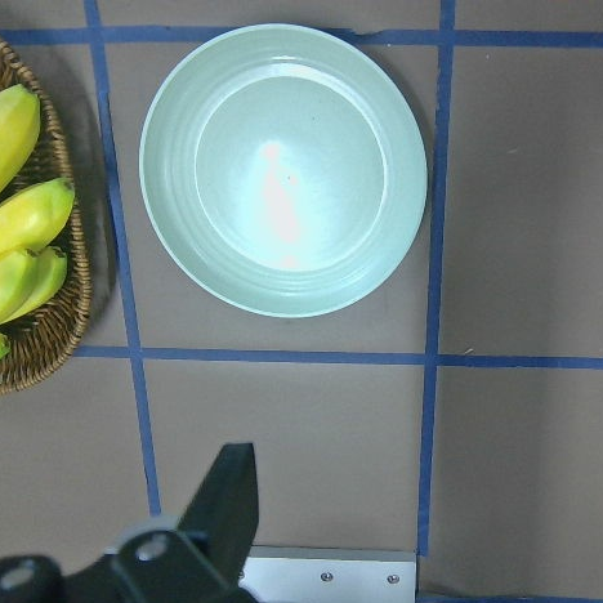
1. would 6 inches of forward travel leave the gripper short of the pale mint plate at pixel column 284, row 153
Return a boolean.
true
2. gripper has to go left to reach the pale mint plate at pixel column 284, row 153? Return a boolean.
true
